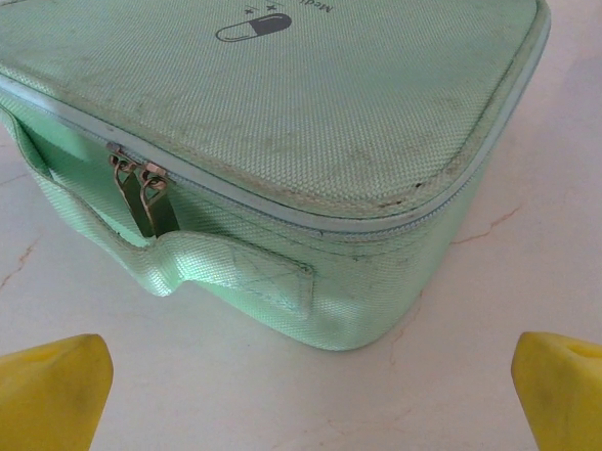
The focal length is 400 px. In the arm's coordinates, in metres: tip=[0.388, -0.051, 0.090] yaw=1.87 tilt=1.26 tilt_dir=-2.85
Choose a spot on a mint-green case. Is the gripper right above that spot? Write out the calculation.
Mint-green case: at (269, 133)
Spot straight below the gripper: (308, 449)
Gap right in the image: about -0.012 m
Gap up in the image: about 0.066 m
Image right, in the arm's axes = (cos(yaw), sin(yaw)) = (cos(1.87), sin(1.87)) = (-0.295, 0.956)
Image up, in the arm's axes = (-sin(yaw), cos(yaw)) = (-0.956, -0.295)
Move = gap right * image right + gap up * image up = -0.012 * (-0.295, 0.956) + 0.066 * (-0.956, -0.295) = (-0.060, -0.031) m
Target = tip + move = (0.388, -0.051) + (-0.060, -0.031) = (0.328, -0.082) m
Length of the move = sqrt((-0.060)^2 + (-0.031)^2) = 0.068 m
Lined up (within 0.02 m)? 0.068 >= 0.02, so no
